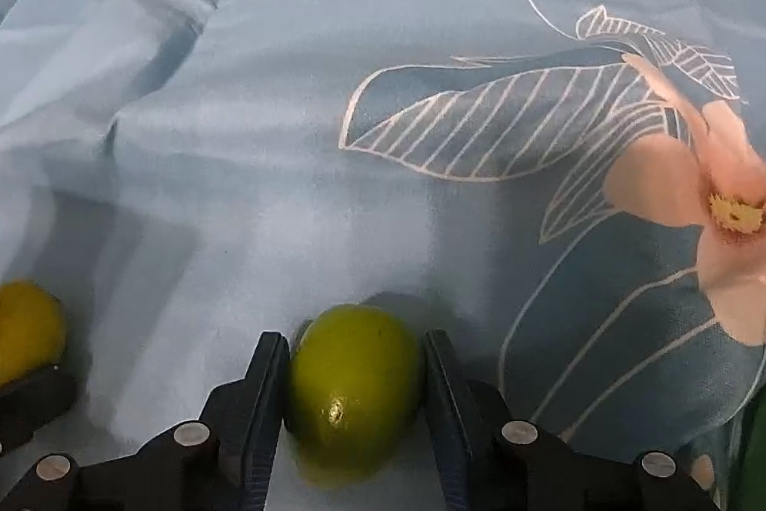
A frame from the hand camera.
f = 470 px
Question: Let's figure out how wide the green lime is.
Answer: 1.2 in.

Question: Which is nearer in depth, the lemon or the green lime?
Answer: The green lime.

